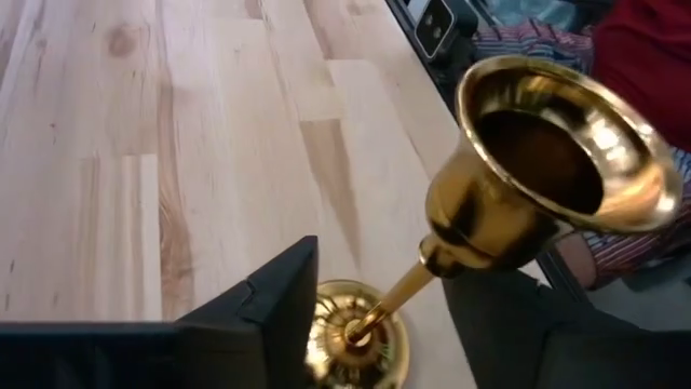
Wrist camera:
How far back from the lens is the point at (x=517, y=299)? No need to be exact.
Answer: Around 7 cm.
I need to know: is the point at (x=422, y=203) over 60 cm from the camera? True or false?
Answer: false
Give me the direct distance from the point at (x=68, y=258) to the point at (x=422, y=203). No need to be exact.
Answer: My estimate is 22 cm.
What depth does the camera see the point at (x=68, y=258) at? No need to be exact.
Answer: The camera is 19 cm from the point at (x=68, y=258).
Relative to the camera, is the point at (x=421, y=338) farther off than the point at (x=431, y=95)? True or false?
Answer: false
